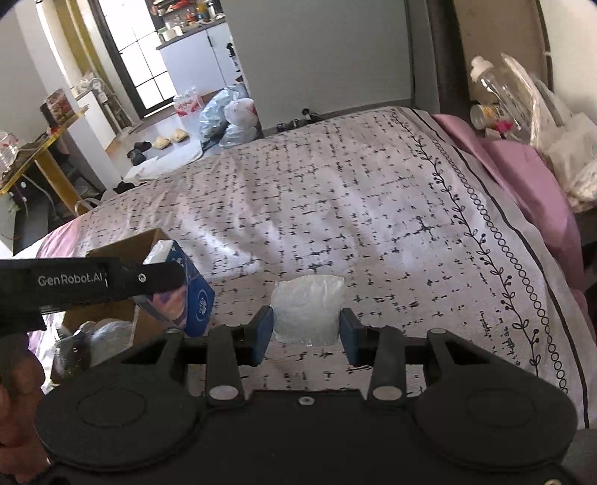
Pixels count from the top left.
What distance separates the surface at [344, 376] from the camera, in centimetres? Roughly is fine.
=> 24 centimetres
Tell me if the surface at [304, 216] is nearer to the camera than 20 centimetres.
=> no
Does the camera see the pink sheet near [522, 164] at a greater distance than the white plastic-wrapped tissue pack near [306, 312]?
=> yes
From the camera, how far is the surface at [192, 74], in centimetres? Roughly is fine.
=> 210 centimetres
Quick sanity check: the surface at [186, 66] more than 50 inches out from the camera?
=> yes
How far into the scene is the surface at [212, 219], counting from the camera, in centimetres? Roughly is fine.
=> 45 centimetres
